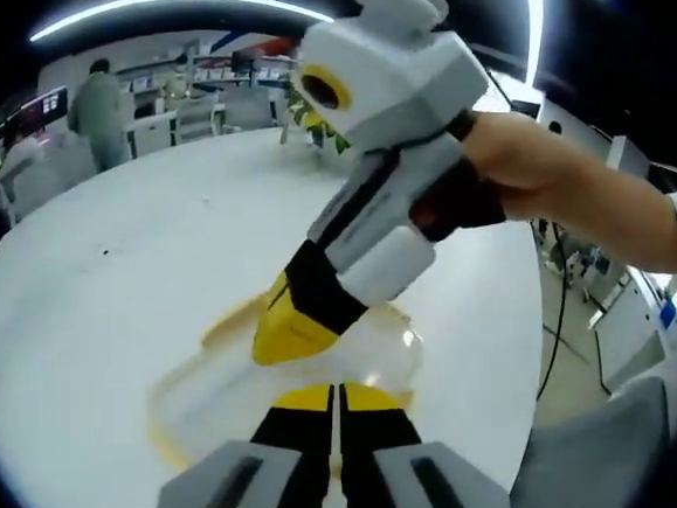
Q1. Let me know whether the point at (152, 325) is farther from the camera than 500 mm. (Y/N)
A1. N

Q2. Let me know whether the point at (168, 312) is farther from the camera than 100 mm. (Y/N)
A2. Y

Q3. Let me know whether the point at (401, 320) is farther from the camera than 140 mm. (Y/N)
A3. Y

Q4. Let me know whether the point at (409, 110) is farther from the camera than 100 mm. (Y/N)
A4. N

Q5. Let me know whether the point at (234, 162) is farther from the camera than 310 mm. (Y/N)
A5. Y

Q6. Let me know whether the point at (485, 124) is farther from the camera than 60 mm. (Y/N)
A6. Y

